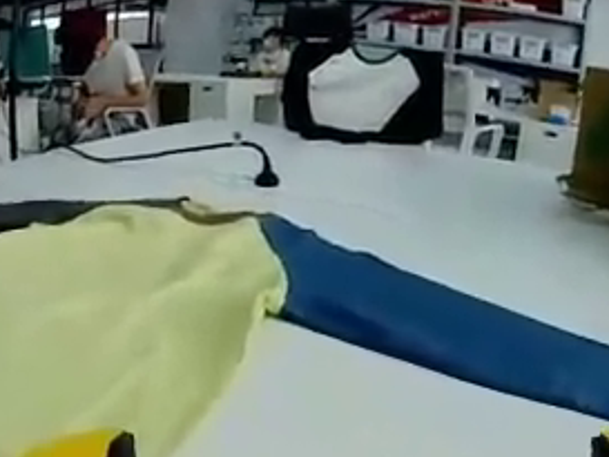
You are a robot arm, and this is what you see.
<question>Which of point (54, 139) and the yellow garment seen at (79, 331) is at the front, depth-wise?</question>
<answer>The yellow garment seen at (79, 331).</answer>
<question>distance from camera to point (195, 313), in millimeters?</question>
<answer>340 millimeters.</answer>
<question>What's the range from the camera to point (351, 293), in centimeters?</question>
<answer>37.9 centimeters.</answer>
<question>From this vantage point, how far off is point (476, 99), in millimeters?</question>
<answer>2759 millimeters.</answer>
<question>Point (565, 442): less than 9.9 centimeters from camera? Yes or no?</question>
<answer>No.</answer>
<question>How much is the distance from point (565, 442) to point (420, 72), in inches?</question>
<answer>45.1 inches.</answer>
